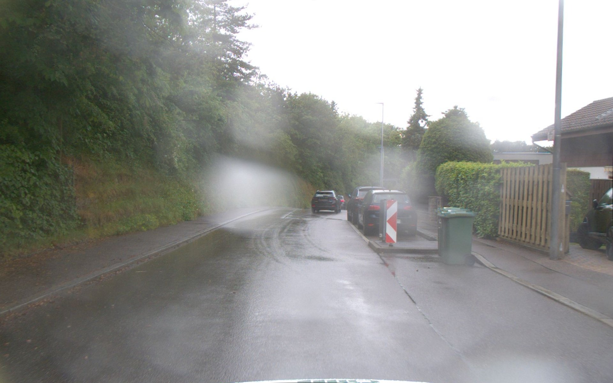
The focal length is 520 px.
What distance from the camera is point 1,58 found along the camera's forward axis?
8880 mm

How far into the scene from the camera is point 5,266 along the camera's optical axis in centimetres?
862

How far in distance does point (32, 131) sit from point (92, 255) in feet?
9.62

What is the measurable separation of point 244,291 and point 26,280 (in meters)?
3.23

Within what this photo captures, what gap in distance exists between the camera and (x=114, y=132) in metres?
16.1

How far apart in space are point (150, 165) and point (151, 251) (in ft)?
28.0

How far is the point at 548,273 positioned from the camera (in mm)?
9088

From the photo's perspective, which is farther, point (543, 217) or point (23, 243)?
point (543, 217)

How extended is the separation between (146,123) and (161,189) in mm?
3190

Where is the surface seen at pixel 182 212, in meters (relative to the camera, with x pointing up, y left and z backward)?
(-0.87, 4.84, -19.37)

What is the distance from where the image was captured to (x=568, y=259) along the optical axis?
34.6 ft

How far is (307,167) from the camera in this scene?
76.4 m

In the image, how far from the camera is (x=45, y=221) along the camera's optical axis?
1108cm

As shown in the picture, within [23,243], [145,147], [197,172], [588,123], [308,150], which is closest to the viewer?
[23,243]

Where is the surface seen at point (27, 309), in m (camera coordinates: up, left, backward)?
(-1.40, 3.45, -6.28)

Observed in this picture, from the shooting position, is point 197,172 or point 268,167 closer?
point 197,172

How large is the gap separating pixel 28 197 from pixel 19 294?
4.03 m

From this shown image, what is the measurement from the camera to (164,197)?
18.8 metres

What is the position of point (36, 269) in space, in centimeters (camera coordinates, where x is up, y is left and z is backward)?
(-128, 454, -849)

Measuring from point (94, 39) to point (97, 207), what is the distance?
689cm

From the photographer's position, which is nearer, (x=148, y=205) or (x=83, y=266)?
(x=83, y=266)

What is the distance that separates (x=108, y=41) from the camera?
7.56 m

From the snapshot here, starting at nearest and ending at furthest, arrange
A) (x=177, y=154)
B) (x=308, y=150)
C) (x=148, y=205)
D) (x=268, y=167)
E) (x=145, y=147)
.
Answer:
1. (x=148, y=205)
2. (x=145, y=147)
3. (x=177, y=154)
4. (x=268, y=167)
5. (x=308, y=150)
